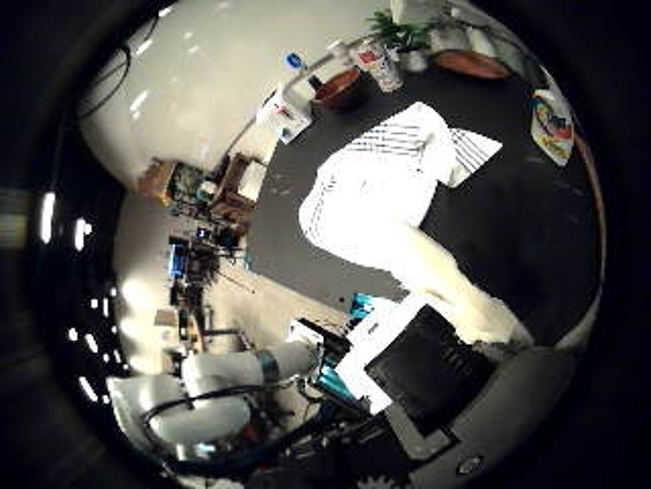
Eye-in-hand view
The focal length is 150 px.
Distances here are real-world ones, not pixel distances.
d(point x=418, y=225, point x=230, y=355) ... 17.2 inches
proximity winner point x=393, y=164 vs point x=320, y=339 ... point x=393, y=164
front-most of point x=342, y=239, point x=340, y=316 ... point x=342, y=239
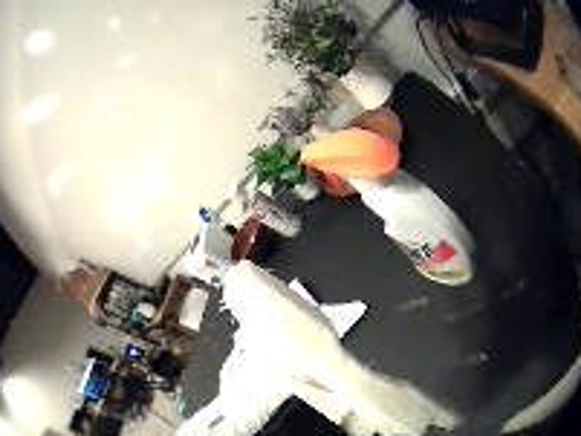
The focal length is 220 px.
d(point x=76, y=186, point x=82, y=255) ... 52.6 inches
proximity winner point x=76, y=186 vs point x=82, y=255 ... point x=76, y=186
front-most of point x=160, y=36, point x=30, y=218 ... point x=160, y=36
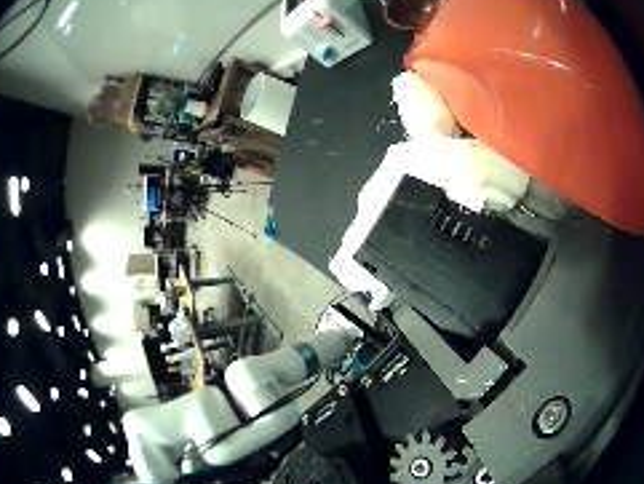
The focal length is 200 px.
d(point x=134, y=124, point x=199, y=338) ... 80.6 inches
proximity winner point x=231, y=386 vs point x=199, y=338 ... point x=231, y=386
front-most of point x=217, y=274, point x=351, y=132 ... point x=351, y=132
